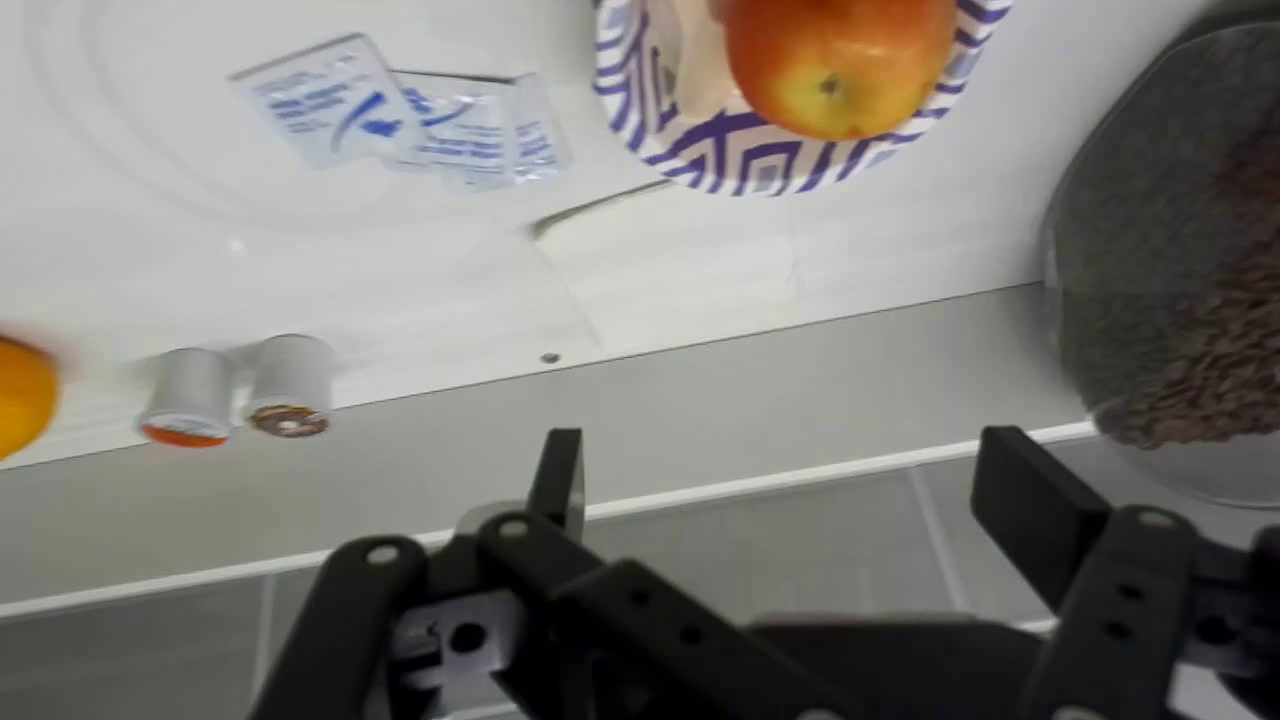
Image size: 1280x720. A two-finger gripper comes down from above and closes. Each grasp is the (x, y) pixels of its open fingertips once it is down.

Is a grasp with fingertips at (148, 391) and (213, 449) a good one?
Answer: No

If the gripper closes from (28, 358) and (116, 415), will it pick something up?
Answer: No

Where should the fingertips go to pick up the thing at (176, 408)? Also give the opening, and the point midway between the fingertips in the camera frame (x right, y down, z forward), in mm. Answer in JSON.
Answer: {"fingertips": [[133, 401], [226, 363]], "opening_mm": 77, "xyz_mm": [-277, 12, 437]}

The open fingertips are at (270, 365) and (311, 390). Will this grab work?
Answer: No

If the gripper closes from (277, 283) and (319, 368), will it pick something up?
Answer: No

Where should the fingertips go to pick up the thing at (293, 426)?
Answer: [[239, 358], [350, 388]]

